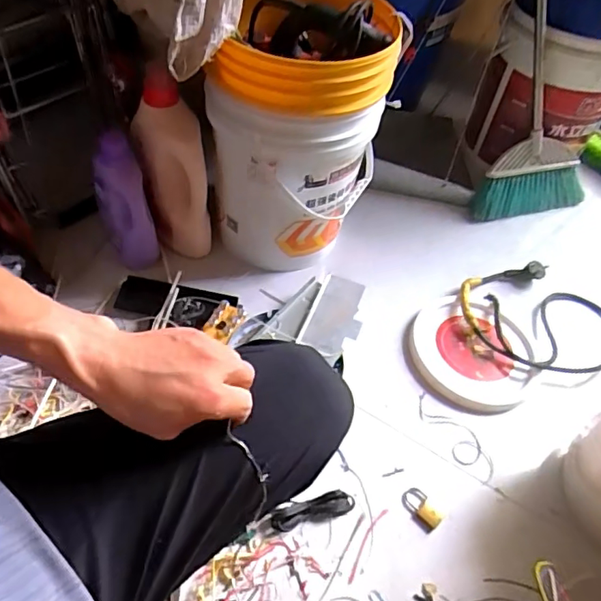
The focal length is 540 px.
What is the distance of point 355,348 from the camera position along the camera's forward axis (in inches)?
37.90

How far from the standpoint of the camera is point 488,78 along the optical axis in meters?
1.228

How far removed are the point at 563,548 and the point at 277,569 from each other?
410 millimetres

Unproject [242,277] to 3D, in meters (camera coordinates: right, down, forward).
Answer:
(-0.119, -0.049, 1.076)

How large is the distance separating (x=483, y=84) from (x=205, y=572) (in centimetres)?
114.4

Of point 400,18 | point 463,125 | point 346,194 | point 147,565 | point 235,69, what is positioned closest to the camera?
point 147,565

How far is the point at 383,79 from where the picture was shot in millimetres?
789

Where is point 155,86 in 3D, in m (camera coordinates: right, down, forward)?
(-0.247, -0.364, 0.869)

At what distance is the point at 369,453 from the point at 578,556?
30.7cm

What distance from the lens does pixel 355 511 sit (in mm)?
818

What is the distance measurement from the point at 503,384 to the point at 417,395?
0.154 metres

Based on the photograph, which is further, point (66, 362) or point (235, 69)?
point (235, 69)

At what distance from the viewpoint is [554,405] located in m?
0.984

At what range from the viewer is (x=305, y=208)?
0.935 m

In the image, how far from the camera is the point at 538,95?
1149mm

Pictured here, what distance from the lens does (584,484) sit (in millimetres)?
816

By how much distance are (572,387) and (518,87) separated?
0.631 metres

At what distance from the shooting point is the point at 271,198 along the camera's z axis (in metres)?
0.932

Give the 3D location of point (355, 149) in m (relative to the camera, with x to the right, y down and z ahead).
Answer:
(0.090, -0.251, 0.875)

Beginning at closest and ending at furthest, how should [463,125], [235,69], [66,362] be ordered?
[66,362]
[235,69]
[463,125]

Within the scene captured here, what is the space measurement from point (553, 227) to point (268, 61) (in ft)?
3.362

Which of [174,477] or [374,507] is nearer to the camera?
[174,477]

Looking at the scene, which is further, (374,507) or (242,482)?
(374,507)
